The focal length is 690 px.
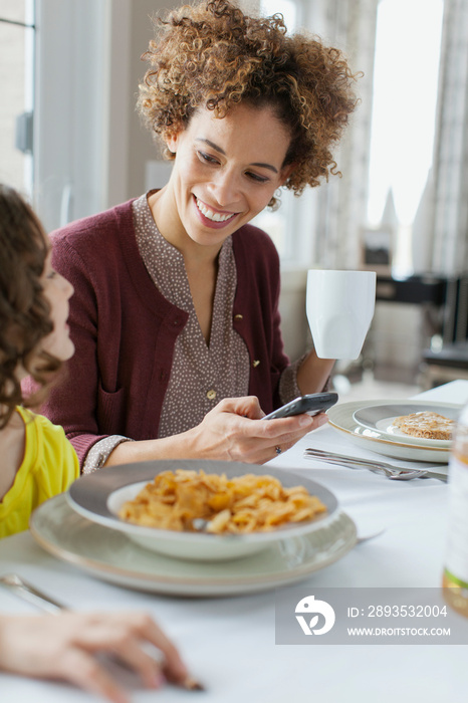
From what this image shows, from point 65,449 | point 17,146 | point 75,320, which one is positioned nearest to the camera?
point 65,449

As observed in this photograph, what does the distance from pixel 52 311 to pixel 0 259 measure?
0.10m

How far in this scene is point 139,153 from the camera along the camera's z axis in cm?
240

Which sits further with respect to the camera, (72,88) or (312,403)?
(72,88)

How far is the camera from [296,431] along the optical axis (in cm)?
96

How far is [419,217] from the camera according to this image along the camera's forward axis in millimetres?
5480

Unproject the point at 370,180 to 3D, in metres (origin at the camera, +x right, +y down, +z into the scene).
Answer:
(1.02, -1.29, 5.18)

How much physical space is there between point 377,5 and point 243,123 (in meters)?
3.84

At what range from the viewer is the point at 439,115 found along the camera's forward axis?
5320mm

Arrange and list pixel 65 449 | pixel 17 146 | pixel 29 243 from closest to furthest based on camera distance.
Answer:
pixel 29 243 → pixel 65 449 → pixel 17 146

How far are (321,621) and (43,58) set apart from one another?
2.06 metres

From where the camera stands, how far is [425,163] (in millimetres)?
5379

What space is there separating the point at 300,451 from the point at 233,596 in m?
0.50

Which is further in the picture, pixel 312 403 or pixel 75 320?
pixel 75 320

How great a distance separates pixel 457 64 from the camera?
5.28 metres

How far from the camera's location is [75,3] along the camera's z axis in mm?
2184

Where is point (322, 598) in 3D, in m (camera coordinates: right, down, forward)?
(0.08, 0.22, 0.62)

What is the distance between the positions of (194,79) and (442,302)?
12.0 ft

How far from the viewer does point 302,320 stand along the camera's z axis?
4.17m

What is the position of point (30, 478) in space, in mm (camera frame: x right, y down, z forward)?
(-267, 167, 905)

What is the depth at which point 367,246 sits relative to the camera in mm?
5020

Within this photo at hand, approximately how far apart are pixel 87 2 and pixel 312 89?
1134 mm

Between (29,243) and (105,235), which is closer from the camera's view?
(29,243)
